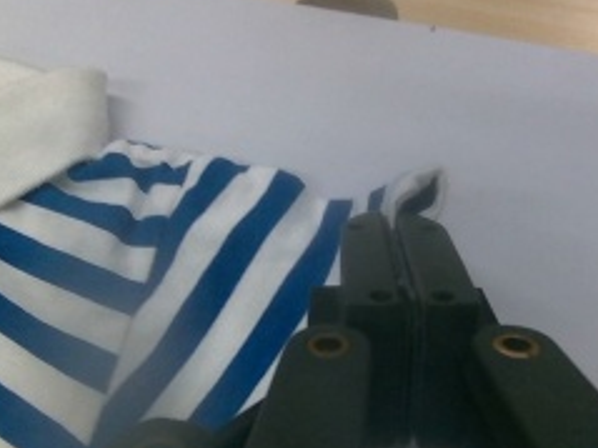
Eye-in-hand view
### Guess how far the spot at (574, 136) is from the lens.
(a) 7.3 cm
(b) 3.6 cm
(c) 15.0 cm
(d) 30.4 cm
(c)

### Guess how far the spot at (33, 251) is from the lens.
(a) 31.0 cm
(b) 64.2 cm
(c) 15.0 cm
(c)

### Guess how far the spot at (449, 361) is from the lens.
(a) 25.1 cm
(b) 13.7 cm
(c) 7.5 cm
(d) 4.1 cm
(c)

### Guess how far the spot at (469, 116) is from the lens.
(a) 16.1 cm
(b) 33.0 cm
(a)

